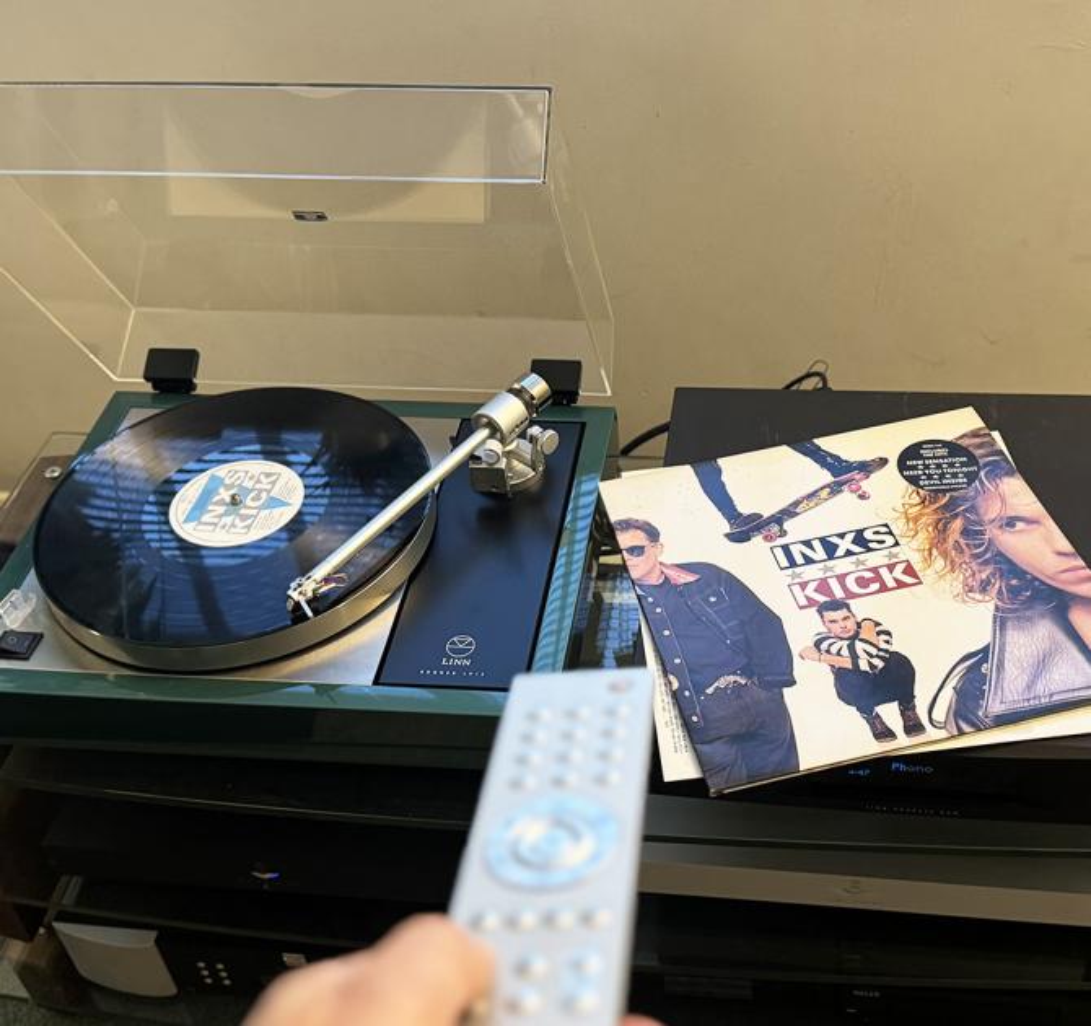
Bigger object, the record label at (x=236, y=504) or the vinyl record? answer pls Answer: The vinyl record
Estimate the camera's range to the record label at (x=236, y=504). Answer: ~132 cm
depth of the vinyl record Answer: ~131 cm
